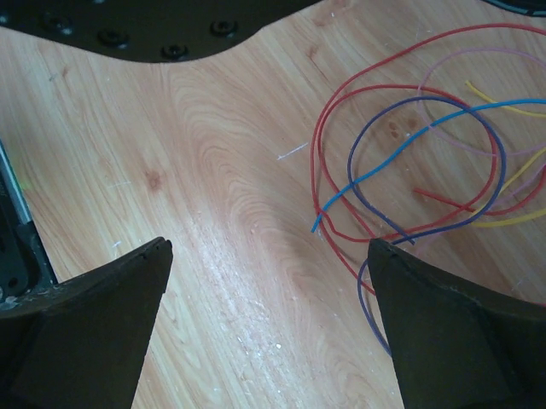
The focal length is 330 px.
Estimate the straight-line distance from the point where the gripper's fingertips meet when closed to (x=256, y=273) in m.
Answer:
0.072

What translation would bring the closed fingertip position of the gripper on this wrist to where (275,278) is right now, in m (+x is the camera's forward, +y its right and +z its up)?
(0.063, 0.009, -0.029)

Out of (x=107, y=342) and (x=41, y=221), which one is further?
(x=41, y=221)

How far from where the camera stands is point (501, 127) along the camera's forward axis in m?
0.181

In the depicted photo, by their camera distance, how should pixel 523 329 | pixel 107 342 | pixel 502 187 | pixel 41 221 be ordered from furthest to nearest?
pixel 41 221 → pixel 502 187 → pixel 107 342 → pixel 523 329

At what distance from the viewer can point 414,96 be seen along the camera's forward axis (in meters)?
0.195

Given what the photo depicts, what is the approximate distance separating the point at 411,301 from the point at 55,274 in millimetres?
277

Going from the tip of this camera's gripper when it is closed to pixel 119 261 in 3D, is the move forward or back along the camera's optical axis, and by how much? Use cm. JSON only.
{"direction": "back", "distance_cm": 3.7}

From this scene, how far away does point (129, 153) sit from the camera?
0.251m

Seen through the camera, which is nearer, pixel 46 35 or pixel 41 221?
pixel 46 35

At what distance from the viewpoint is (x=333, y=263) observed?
20.2 cm

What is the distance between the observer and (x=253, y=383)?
21.1 cm

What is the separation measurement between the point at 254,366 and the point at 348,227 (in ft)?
0.352

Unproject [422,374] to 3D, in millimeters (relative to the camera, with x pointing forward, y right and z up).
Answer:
(98, 45, -51)

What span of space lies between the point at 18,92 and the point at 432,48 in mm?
332

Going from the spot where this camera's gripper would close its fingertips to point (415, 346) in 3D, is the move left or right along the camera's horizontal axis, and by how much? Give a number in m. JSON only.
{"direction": "right", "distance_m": 0.051}

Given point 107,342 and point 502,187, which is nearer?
point 107,342

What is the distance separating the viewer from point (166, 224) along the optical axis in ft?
0.778

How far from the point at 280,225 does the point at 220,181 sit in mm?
51

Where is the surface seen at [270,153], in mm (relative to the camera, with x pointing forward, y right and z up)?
(218, 0, 32)

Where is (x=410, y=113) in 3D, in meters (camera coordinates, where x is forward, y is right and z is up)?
(0.195, 0.083, 0.052)

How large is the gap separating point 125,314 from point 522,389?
0.339ft

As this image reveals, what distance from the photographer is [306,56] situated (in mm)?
215

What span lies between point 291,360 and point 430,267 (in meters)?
0.132

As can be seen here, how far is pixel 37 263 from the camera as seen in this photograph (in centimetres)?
27.3

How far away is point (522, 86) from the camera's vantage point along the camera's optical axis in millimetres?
179

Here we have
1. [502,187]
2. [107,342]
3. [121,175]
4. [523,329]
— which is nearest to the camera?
[523,329]
